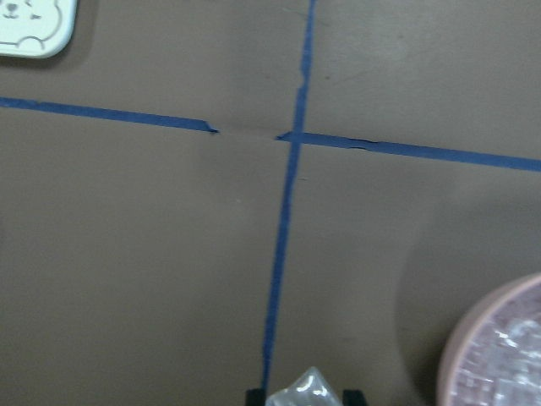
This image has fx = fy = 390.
Question: How far into the scene is the spot at pixel <57, 298>, counting from the camera?
Answer: around 37.5 centimetres

Question: How far does the spot at pixel <254, 96> lie from the point of view of this shot?
Answer: around 36.4 centimetres

Question: Estimate how far the spot at pixel <57, 298> lies from the spot at pixel <199, 255> in the physical scene.
Answer: around 14.5 centimetres

Question: Tell me the distance from the viewpoint to the spot at pixel <291, 299>.
Answer: around 35.0 centimetres

Question: What's the camera depth reading for the spot at pixel <109, 117>?
Answer: around 37.9 centimetres

Question: Give me the depth of the spot at pixel <199, 255>.
Answer: around 36.2 centimetres

